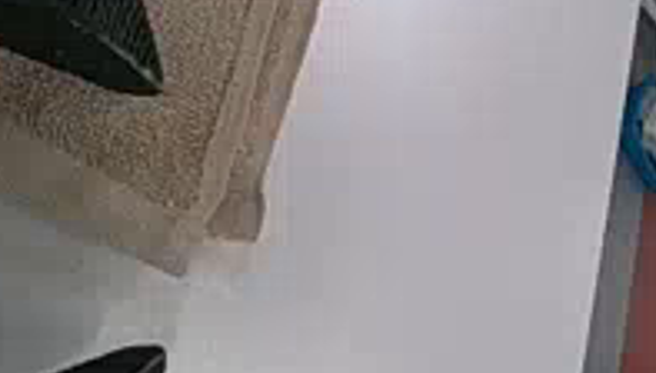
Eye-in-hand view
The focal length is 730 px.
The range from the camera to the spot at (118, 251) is 21 cm.
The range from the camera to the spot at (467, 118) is 31 cm.
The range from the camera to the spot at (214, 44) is 22 cm.
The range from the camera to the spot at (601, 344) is 187 cm.
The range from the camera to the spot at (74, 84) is 20 cm.
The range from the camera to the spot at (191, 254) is 22 cm.
